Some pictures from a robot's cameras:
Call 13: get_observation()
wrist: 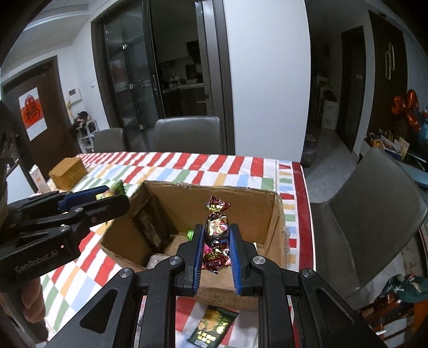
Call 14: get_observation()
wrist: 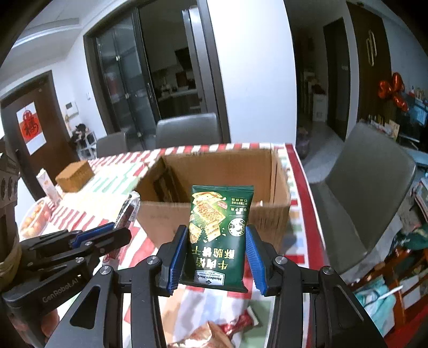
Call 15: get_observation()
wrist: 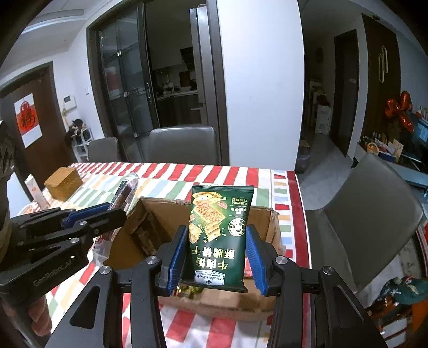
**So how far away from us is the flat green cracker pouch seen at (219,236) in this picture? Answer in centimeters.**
11.3 centimetres

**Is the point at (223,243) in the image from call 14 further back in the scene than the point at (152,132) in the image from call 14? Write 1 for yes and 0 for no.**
0

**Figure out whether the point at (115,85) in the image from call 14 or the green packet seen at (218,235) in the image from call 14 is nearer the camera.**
The green packet seen at (218,235) in the image from call 14

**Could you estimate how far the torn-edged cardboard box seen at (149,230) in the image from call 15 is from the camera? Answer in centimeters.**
28.0 centimetres

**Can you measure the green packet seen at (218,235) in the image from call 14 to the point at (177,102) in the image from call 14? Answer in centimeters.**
369.2 centimetres

